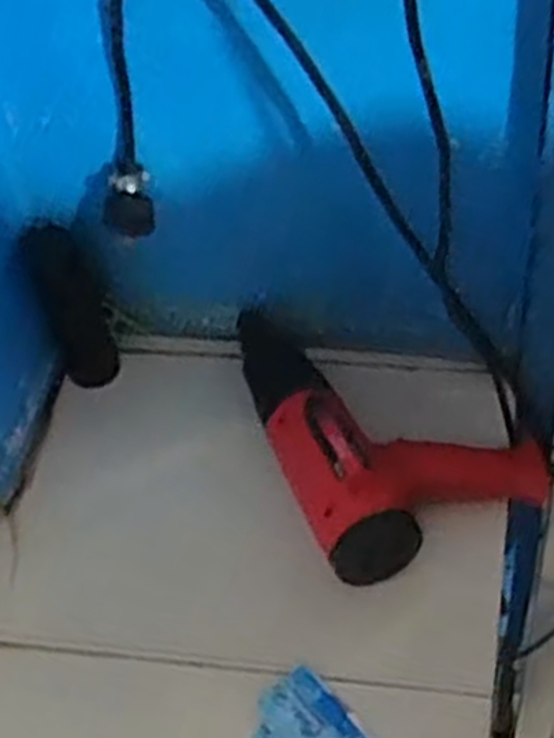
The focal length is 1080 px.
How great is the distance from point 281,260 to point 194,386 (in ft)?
0.469

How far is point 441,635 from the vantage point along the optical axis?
30.64 inches

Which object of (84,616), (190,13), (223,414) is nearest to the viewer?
(190,13)

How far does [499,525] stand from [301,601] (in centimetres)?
16.6

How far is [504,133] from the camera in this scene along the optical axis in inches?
29.72

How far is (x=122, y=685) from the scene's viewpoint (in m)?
0.790

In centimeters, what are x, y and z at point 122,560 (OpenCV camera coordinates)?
(-12.0, 15.2, 85.8)

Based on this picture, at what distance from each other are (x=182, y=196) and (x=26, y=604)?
336mm

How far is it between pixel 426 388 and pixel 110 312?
0.282 m

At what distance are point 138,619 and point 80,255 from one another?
0.981ft

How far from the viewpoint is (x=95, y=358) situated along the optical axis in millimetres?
965

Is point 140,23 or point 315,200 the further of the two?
point 315,200

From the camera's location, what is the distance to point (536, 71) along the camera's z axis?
2.355 feet

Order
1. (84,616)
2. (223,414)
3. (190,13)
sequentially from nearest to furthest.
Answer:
(190,13), (84,616), (223,414)

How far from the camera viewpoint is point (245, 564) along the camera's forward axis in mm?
854

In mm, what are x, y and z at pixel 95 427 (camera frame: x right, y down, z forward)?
(-154, 52, 945)

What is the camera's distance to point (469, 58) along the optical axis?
0.717 meters

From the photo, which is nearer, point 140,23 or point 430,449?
point 140,23

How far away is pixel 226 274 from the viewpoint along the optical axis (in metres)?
0.918

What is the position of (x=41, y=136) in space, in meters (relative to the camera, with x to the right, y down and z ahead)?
(-0.172, -0.170, 0.840)

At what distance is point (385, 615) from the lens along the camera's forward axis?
798 mm

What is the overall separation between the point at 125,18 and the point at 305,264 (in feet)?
0.797

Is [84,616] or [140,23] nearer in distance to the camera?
[140,23]
